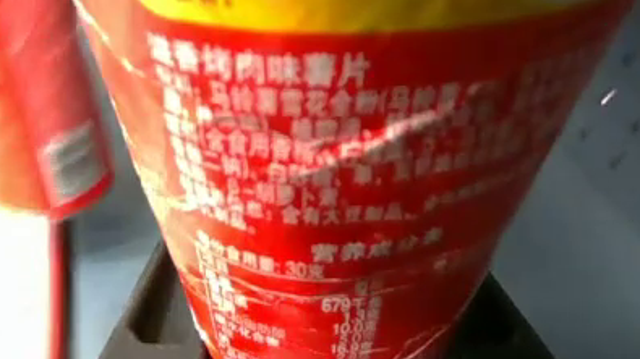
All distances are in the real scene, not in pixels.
How much distance lies between the spot at pixel (68,314) and the spot at pixel (580,211), point to point?
27.8 cm
What's the range from the camera to the spot at pixel (580,211)?
31.0 cm
Farther one, the spot at pixel (78,96) or the spot at pixel (608,191)?
The spot at pixel (608,191)
What's the range from the camera to the spot at pixel (93,147)?
23.5 cm
what is distance of the spot at pixel (68,314) to the camera
24.2 cm
Report the depth value at the spot at pixel (107,287).
25.3 cm
Work out how far the spot at pixel (12,190) is from the camera's viewpoint.
21.8 cm
